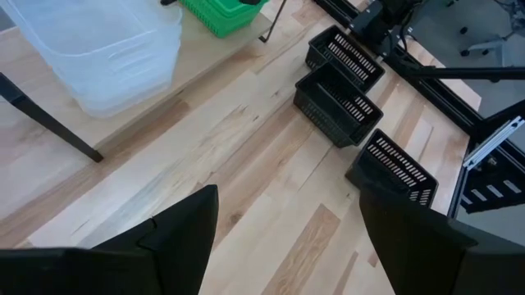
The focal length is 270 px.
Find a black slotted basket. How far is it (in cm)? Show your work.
Location: (334, 48)
Opposite edges: (313, 39), (372, 85)
Span in pixels = √((372 - 313)² + (85 - 39)²) = 75 px
True span ≈ 16.6 cm
Depth = focal length · true span / span in pixels = 270 · 16.6 / 75 = 59.8 cm
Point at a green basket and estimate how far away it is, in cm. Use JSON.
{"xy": [226, 15], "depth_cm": 41.6}
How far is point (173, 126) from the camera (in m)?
0.42
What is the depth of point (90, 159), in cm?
35.8
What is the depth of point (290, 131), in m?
0.49
